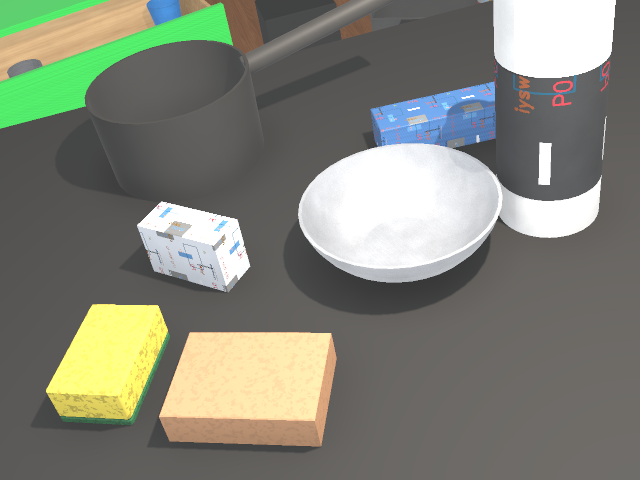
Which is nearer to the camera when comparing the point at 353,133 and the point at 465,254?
the point at 465,254

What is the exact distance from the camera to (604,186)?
0.742 metres

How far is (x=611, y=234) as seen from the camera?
2.270 ft

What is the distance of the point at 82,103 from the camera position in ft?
5.187

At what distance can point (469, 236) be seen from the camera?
2.288ft

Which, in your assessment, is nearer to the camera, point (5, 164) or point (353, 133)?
point (353, 133)

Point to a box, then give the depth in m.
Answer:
[194,245], 0.689 m

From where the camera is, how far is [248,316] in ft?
2.241

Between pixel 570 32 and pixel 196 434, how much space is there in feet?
1.284

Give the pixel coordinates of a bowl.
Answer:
(400, 211)

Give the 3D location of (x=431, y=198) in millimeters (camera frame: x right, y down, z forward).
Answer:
(102, -38, 748)

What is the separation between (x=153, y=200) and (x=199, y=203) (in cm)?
5.1

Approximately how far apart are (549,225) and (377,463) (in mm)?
266

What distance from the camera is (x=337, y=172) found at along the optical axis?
746 millimetres

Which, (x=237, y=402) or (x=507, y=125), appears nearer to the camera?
(x=237, y=402)

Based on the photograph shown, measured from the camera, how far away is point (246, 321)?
679mm

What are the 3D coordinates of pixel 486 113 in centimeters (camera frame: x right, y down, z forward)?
(16.5, -12.5, 80.6)

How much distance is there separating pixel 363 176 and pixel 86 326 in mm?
282

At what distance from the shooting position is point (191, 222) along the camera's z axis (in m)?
0.703
